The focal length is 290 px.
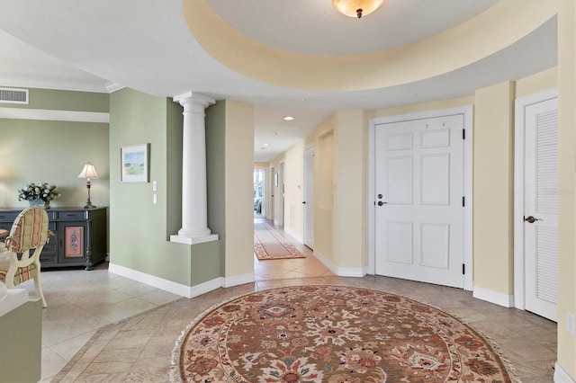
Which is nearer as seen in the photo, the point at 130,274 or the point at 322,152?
the point at 130,274

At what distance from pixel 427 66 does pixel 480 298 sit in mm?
2525

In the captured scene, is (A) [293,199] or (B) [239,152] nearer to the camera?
(B) [239,152]

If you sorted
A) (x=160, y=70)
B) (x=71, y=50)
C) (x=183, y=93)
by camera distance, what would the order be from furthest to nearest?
1. (x=183, y=93)
2. (x=160, y=70)
3. (x=71, y=50)

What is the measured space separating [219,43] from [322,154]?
9.87 ft

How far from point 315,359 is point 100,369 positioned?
1427 mm

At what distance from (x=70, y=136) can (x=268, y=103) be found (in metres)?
3.47

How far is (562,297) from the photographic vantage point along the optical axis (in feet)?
5.80

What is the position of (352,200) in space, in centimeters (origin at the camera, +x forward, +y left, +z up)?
(397, -89, -12)

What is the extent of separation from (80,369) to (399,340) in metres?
2.26

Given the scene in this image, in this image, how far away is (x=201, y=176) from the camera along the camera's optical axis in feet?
11.2

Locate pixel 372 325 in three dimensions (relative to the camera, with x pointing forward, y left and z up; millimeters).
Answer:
(2477, -727, -1162)

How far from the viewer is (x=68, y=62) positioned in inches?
92.7

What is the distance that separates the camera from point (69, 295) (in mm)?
3199

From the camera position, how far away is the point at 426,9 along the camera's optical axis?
7.34 ft

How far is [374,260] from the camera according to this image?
4020 mm

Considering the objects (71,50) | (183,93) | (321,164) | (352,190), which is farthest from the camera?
(321,164)

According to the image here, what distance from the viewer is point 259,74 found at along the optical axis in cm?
288

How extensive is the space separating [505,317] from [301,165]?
450 cm

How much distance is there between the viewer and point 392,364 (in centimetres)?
194

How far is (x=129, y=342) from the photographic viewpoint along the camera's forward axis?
223 centimetres

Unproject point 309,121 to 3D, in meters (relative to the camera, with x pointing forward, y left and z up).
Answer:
(4.68, -0.35, 1.14)

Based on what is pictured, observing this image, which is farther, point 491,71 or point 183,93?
point 183,93
